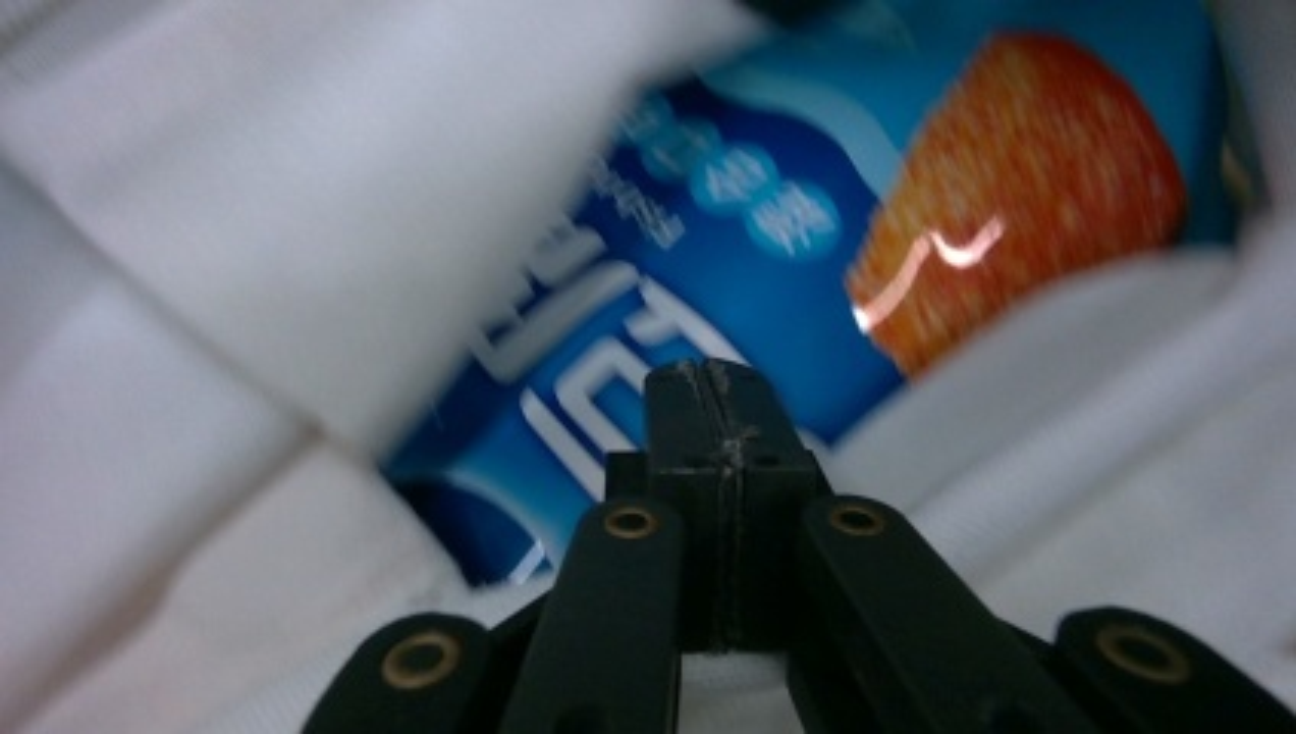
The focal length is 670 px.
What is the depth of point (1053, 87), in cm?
13.1
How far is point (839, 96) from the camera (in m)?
0.13
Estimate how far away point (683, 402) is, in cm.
9.1
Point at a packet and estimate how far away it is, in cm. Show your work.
Position in the image: (952, 148)
Opposite edges: (427, 417), (1214, 59)
Size in pixels = sqrt((1214 - 427)^2 + (417 - 59)^2) = 865 px
Actual size ≈ 18.0 cm
Depth = focal length * actual size / size in pixels = 670 * 18.0 / 865 = 13.9 cm
